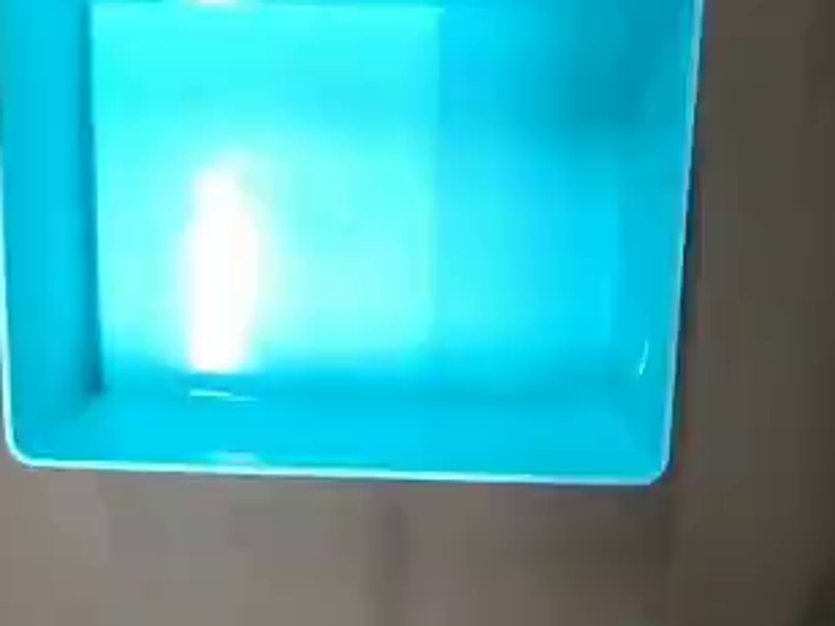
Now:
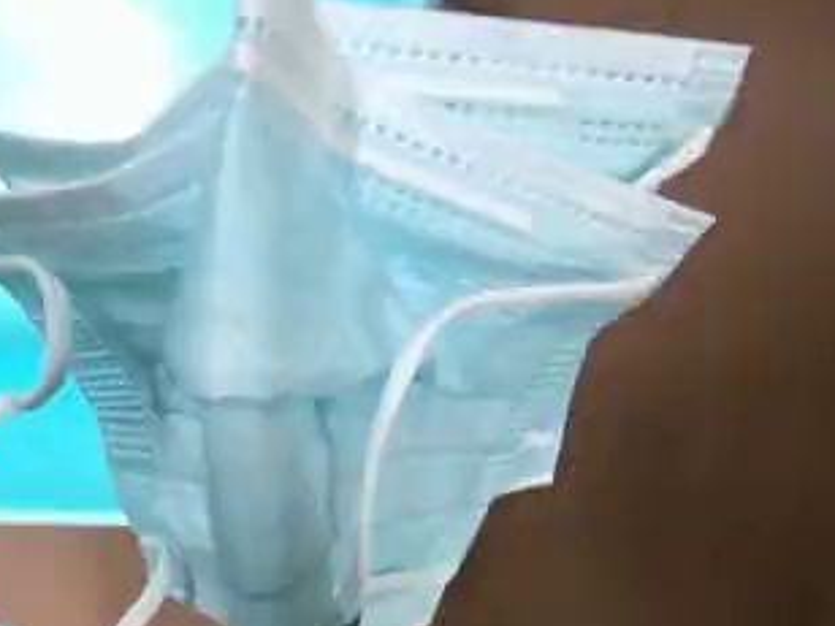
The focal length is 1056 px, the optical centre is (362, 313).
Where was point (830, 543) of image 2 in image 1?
out of view
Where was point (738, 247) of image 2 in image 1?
out of view
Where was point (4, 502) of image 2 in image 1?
[401, 466]
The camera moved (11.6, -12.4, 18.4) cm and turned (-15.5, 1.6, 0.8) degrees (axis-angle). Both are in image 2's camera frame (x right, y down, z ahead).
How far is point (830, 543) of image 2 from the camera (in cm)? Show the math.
Same point in image 1: out of view, so can't triangulate
Depth: about 45.0 cm
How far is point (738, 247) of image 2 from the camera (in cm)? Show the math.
Same point in image 1: out of view, so can't triangulate
Depth: about 39.1 cm
